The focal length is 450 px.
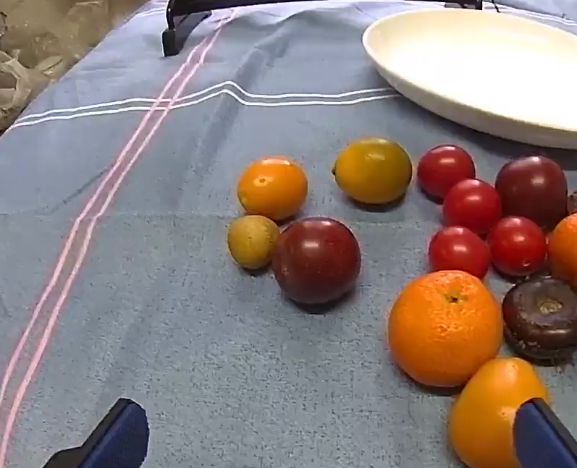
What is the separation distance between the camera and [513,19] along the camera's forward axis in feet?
1.291

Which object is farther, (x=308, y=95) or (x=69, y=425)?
(x=308, y=95)

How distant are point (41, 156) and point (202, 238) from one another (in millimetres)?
196

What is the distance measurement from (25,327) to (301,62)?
1.044 feet

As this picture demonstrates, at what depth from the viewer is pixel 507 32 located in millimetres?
395

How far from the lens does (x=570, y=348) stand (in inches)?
5.96

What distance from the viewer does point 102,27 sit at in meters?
1.192

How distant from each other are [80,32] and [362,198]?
4.366 ft

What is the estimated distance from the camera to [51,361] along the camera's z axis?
192 mm

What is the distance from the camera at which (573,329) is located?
0.501ft

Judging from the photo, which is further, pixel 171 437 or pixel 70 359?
pixel 70 359

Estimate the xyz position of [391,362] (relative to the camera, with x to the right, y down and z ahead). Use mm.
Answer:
(42, 53, 175)

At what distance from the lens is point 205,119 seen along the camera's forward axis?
327 mm

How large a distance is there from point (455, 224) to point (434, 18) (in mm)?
294

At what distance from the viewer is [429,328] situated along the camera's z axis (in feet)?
0.490

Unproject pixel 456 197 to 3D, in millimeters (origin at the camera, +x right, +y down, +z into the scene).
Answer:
(85, -20, 214)

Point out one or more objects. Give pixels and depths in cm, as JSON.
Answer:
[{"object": "smooth orange fruit", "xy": [488, 416], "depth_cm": 12.3}]

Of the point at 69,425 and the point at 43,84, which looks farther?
the point at 43,84
